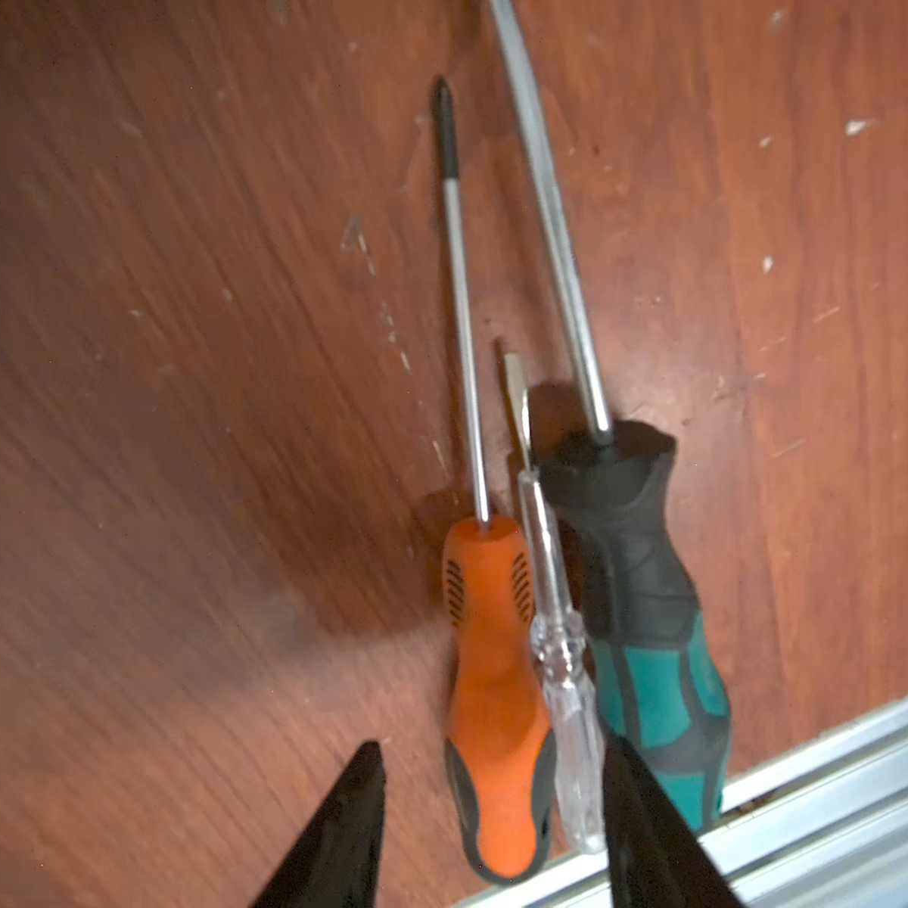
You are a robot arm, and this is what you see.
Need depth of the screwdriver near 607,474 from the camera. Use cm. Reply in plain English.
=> Approximately 9.4 cm.
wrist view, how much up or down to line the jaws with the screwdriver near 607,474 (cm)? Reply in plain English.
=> 4.3 cm up.
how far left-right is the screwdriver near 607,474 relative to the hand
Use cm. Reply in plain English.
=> My estimate is 2.0 cm to the right.
